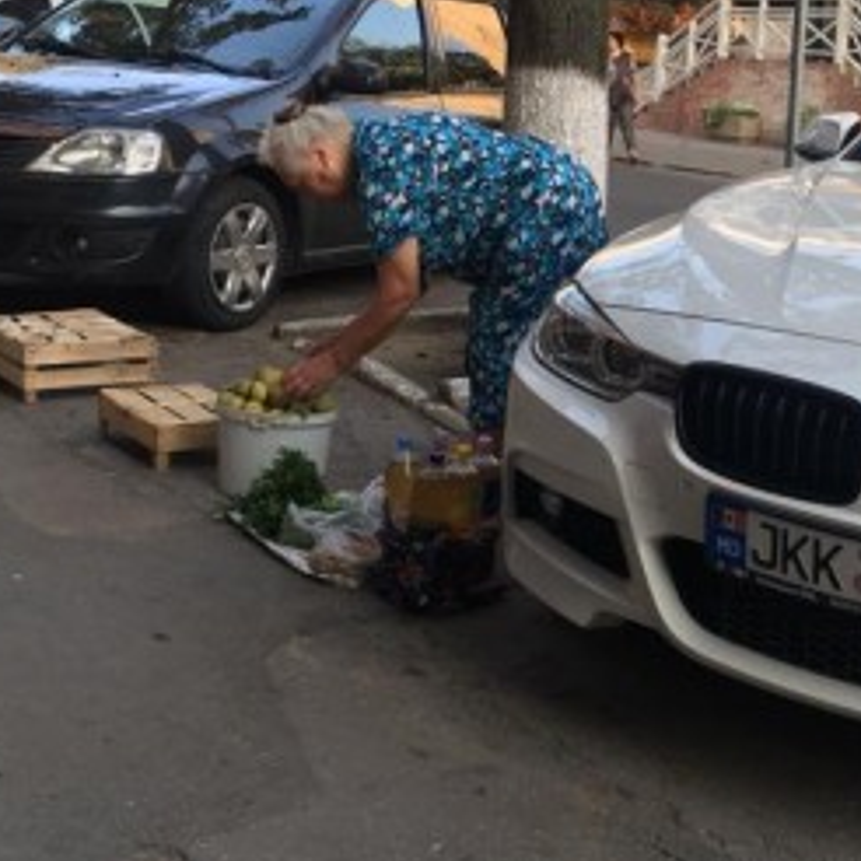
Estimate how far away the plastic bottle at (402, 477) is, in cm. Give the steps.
Edges: (404, 436), (394, 525)
Actual span ≈ 23.5 cm
Span in pixels = √((404 − 394)² + (525 − 436)²) = 90 px
Focal length ≈ 1700 px
Depth = focal length × actual span ÷ span in pixels = 1700 × 23.5 ÷ 90 = 443.9 cm
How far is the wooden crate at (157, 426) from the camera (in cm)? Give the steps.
Edges: (99, 423), (218, 423)
Actual span ≈ 38.3 cm
Span in pixels = 218 − 99 = 119 px
Depth = focal length × actual span ÷ span in pixels = 1700 × 38.3 ÷ 119 = 547.1 cm
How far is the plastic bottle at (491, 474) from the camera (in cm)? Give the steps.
Edges: (488, 431), (488, 520)
Actual span ≈ 23.8 cm
Span in pixels = 520 − 431 = 89 px
Depth = focal length × actual span ÷ span in pixels = 1700 × 23.8 ÷ 89 = 454.6 cm
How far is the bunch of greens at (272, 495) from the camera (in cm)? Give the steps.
Edges: (249, 529), (316, 463)
Actual span ≈ 27.1 cm
Span in pixels = √((316 − 249)² + (529 − 463)²) = 94 px
Depth = focal length × actual span ÷ span in pixels = 1700 × 27.1 ÷ 94 = 490.1 cm
